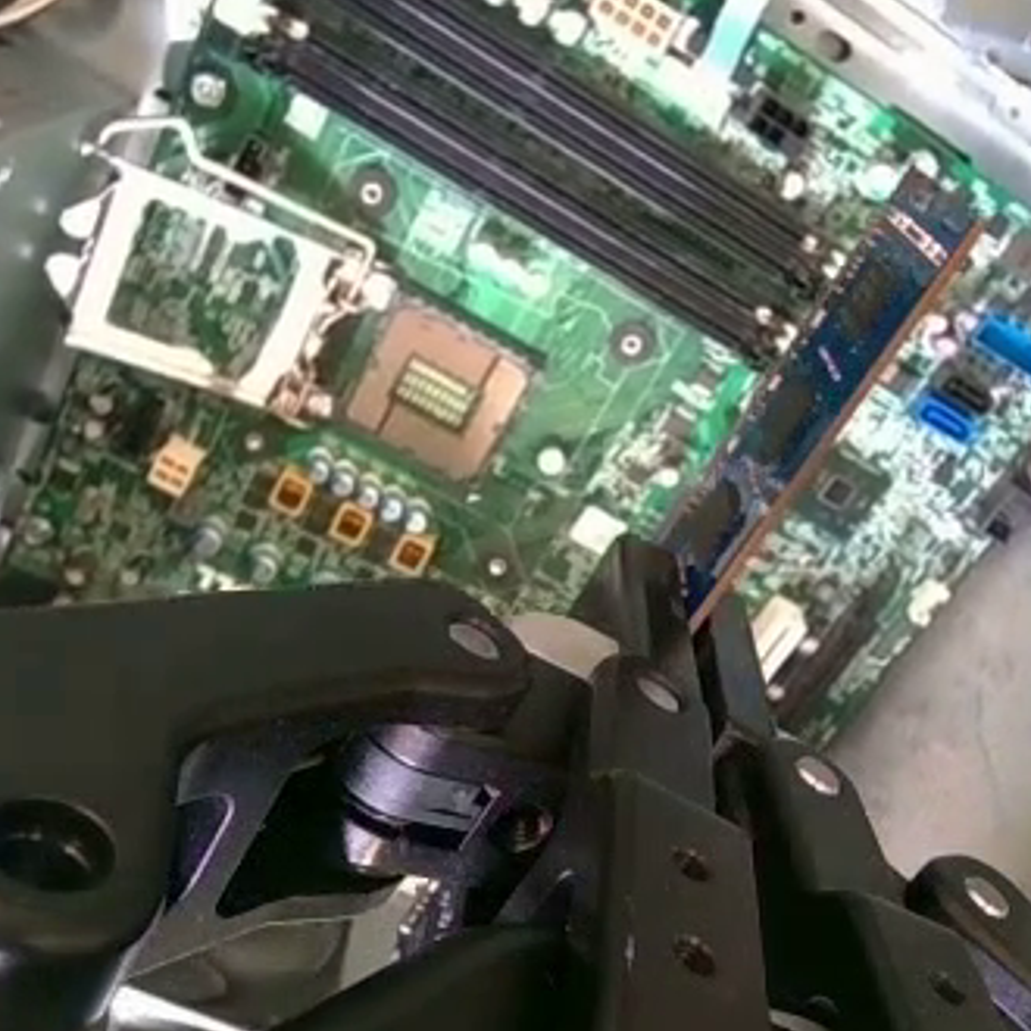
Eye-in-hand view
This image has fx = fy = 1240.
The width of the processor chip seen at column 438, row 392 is 0.04 metres.
